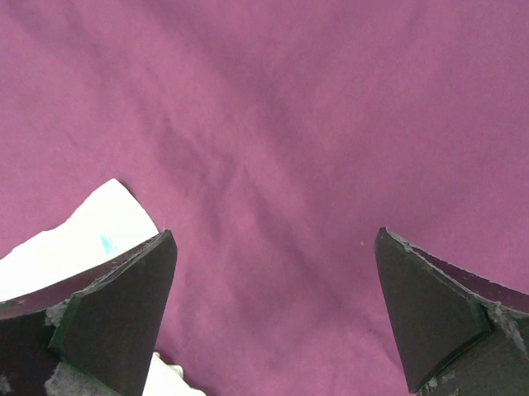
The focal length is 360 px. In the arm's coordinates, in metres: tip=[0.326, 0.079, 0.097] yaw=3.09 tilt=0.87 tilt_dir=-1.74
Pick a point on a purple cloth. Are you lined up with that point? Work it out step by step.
Purple cloth: at (298, 123)
Spot straight below the gripper: (257, 222)
Error right in the image: about 0.026 m
Error up in the image: about 0.063 m
Image right, in the arm's axes = (cos(yaw), sin(yaw)) = (cos(3.09), sin(3.09)) = (-0.999, 0.052)
Image up, in the arm's axes = (-sin(yaw), cos(yaw)) = (-0.052, -0.999)
Move = error right * image right + error up * image up = 0.026 * (-0.999, 0.052) + 0.063 * (-0.052, -0.999) = (-0.029, -0.062) m
Target = tip + move = (0.326, 0.079) + (-0.029, -0.062) = (0.297, 0.017) m
Length of the move = sqrt((-0.029)^2 + (-0.062)^2) = 0.068 m
Lined up (within 0.02 m)? 0.068 >= 0.02, so no
